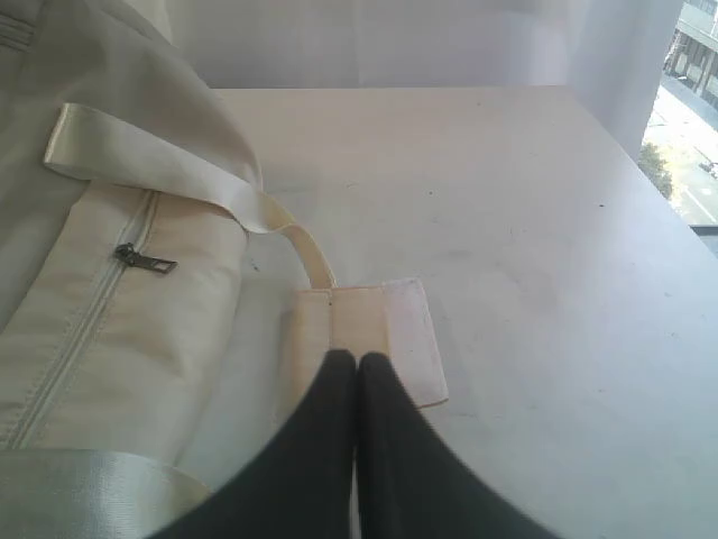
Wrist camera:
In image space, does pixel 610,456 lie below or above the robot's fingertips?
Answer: In the camera image, pixel 610,456 is below the robot's fingertips.
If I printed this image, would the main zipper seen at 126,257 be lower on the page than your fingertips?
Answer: No.
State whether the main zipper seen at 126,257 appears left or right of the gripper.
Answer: Going by the photo, left.
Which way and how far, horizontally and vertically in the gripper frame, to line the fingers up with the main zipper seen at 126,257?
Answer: Move 127 millimetres left and 43 millimetres down.
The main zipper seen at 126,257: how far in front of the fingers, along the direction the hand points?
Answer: Approx. 189 millimetres.
